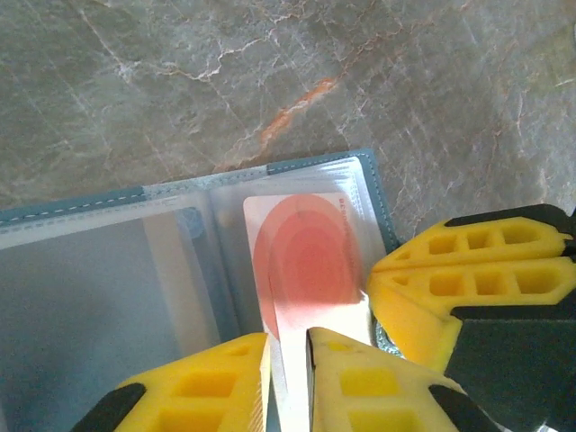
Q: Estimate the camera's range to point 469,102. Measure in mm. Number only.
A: 232
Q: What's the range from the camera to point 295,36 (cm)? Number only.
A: 14.8
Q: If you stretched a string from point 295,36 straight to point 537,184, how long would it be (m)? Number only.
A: 0.245
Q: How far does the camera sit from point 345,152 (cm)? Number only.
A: 15.5
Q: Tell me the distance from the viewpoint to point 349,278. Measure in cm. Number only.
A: 14.0
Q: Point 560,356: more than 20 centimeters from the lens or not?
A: no
